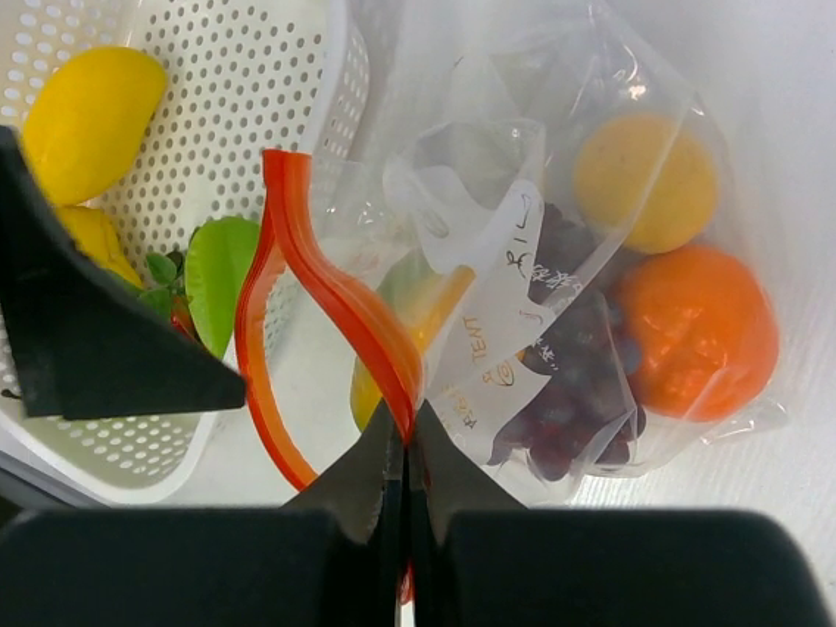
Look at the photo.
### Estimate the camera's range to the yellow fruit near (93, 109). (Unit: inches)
14.1 inches.

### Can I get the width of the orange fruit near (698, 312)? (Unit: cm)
6.3 centimetres.

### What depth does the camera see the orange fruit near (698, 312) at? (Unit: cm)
25.8 centimetres.

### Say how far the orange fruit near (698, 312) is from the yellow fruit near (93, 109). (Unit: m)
0.367 metres.

